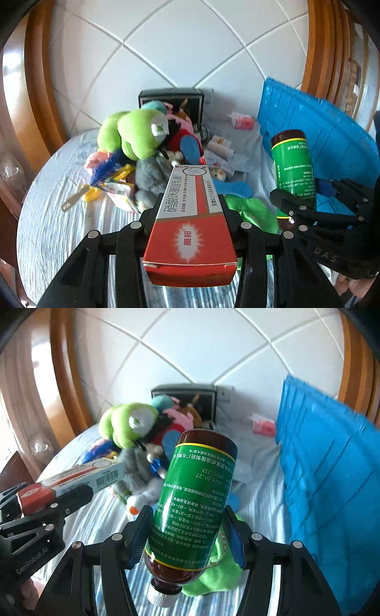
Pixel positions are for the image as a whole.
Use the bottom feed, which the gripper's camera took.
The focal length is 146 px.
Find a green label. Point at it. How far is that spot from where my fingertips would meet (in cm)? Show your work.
Where the fingertips would meet: pixel (188, 508), depth ≈ 12.9 cm
Green label: pixel (193, 507), depth ≈ 9.3 cm
Ahead = object depth − fingertip depth = 9.3 − 12.9 = -3.6 cm
Right of the fingertips ≈ 0.3 cm
Down from the fingertips ≈ -1.1 cm
Distance = √(ahead² + right² + down²) = √((-3.6)² + 0.3² + (-1.1)²) = 3.8 cm
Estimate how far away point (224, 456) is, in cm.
10.2
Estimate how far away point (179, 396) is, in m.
0.469
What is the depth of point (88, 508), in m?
0.346
